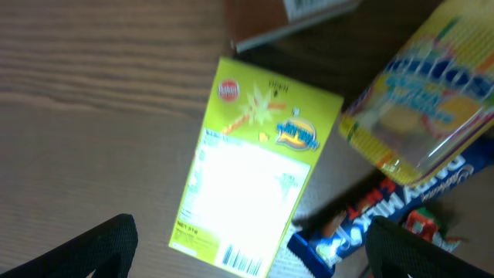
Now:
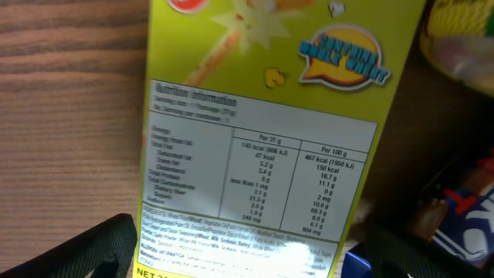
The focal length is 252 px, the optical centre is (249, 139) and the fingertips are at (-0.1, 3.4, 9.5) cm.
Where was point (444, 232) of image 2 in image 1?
[342, 228]
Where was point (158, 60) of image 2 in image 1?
[209, 120]
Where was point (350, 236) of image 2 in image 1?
[300, 225]
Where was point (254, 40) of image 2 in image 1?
[256, 119]
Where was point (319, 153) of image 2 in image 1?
[281, 176]
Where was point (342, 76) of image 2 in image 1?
[295, 143]
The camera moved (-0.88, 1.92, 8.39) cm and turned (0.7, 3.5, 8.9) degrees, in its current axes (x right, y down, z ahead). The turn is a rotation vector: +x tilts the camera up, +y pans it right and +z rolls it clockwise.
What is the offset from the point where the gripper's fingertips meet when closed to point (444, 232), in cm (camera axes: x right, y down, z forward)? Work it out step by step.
Same point in image 1: (342, 228)
Lens distortion: small
With the camera's turn undone = (342, 228) rotated by (-0.7, -3.5, -8.9) degrees = (338, 215)
Parallax in x = 338 - 444 = -106 px
Pixels from centre = 338 - 249 = 89 px
Depth = (focal length · move right - pixels from centre · move ahead) / parallax = (252 · (-0.88) - 89 · 8.39) / (-106) = (-221.76 - 746.71) / (-106) = -968.47 / (-106) = 9.1 cm
Right of the camera = (x - centre x) · depth / focal length = (444 - 249) · 9.1 / 252 = 7.0 cm
Down from the camera = (y - centre y) · depth / focal length = (232 - 139) · 9.1 / 252 = 3.4 cm
From the fingertips = (right, down, depth) - fingertips = (7.0, 3.4, 9.1) - (-0.1, 3.4, 9.5) = (7.1, 0.0, -0.4) cm
Would the fingertips close on that exact spot? no
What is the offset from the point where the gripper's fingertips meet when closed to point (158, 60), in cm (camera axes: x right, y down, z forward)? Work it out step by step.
Same point in image 1: (209, 120)
Lens distortion: small
With the camera's turn undone = (209, 120) rotated by (-0.7, -3.5, -8.9) degrees = (191, 131)
Parallax in y = 131 - 60 = 71 px
Pixels from centre = 131 - 139 = -8 px
Depth = (focal length · move down - pixels from centre · move ahead) / parallax = (252 · 1.92 - (-8) · 8.39) / 71 = (483.84 - (-67.12)) / 71 = 550.96 / 71 = 7.8 cm
Right of the camera = (x - centre x) · depth / focal length = (158 - 249) · 7.8 / 252 = -2.8 cm
Down from the camera = (y - centre y) · depth / focal length = (60 - 139) · 7.8 / 252 = -2.4 cm
From the fingertips = (right, down, depth) - fingertips = (-2.8, -2.4, 7.8) - (-0.1, 3.4, 9.5) = (-2.7, -5.8, -1.7) cm
Would the fingertips close on that exact spot? no
